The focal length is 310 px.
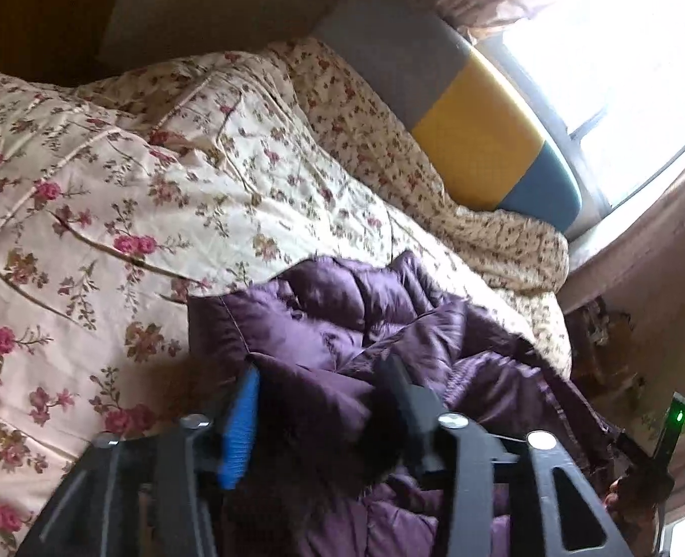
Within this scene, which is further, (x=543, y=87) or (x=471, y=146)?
(x=543, y=87)

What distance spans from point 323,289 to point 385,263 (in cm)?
26.4

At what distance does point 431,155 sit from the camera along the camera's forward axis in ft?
2.591

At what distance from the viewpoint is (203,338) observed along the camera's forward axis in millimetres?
149

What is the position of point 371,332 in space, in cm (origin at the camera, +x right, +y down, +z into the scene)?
(2.2, 4.0, 22.6)

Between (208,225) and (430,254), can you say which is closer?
(208,225)

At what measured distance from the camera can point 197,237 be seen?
21.5cm

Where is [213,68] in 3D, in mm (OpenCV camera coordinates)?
(-217, -369, 414)

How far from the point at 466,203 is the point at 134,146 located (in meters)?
0.877

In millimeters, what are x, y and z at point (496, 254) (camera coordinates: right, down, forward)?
(532, -85, 976)

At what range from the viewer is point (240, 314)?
0.519ft

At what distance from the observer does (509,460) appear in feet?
0.205

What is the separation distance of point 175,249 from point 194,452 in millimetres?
176

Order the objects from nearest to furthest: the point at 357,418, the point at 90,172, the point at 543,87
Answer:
the point at 357,418, the point at 90,172, the point at 543,87

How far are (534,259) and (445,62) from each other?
0.735 metres

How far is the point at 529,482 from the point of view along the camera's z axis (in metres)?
0.052

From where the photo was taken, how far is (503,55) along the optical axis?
2.665 ft

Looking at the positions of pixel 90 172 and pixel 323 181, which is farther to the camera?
pixel 323 181

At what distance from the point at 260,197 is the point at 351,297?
0.440 ft

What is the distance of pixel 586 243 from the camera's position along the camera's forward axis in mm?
1127

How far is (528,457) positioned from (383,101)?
824 millimetres

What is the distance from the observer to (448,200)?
2.584 feet

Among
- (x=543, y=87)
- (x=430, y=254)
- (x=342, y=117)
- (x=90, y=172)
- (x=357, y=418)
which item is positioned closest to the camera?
(x=357, y=418)
